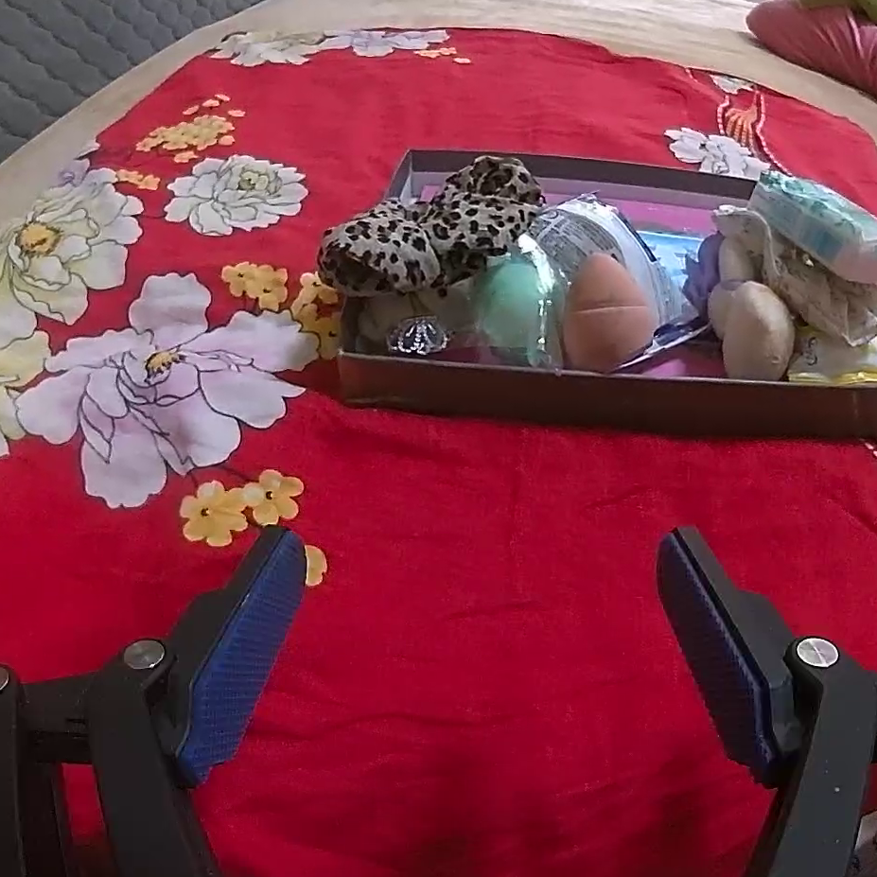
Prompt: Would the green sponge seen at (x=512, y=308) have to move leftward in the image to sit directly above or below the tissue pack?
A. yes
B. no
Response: B. no

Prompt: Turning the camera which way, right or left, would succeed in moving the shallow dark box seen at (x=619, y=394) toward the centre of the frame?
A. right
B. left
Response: A. right

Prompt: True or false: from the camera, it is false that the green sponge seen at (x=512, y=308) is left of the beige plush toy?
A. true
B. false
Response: B. false

